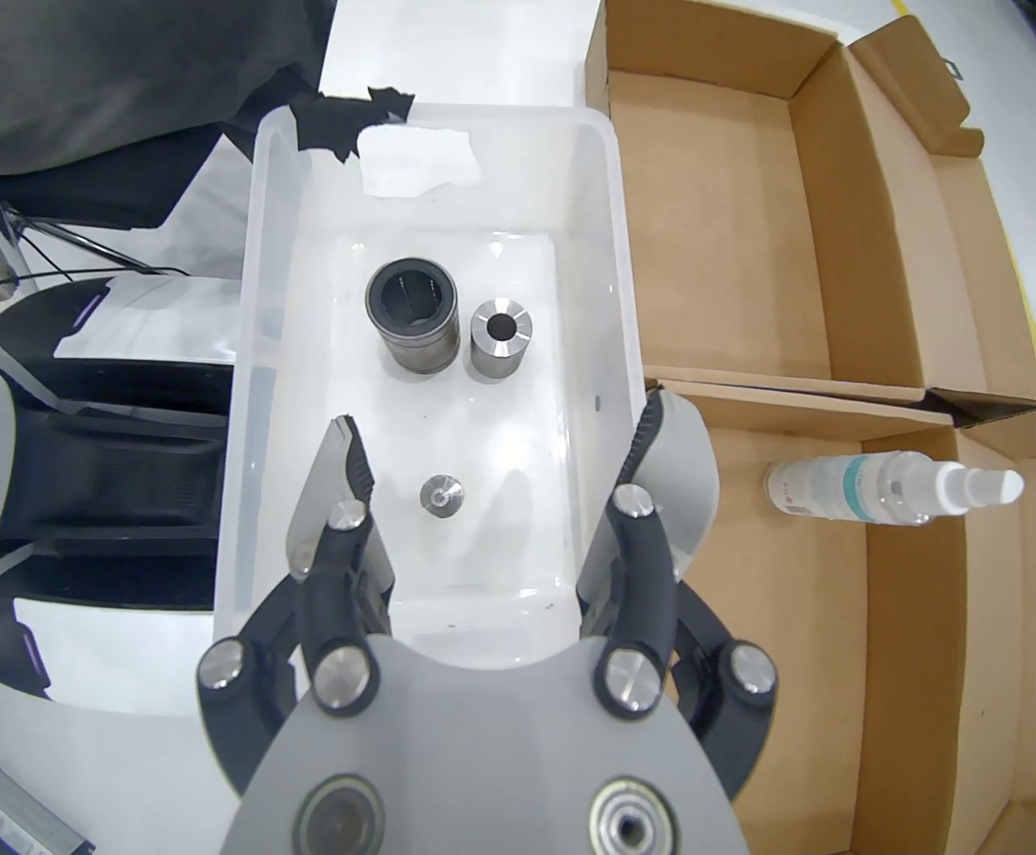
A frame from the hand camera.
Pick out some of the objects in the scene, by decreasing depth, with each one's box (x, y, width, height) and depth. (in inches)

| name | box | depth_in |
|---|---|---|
| clear plastic bin | [215, 105, 429, 562] | 10.6 |
| silver metal cylinder | [365, 258, 95, 116] | 9.9 |
| silver metal cylinder | [470, 298, 63, 81] | 9.7 |
| silver metal cylinder | [420, 474, 44, 44] | 9.0 |
| black fabric | [290, 87, 124, 76] | 8.2 |
| clear spray bottle | [765, 451, 259, 74] | 7.3 |

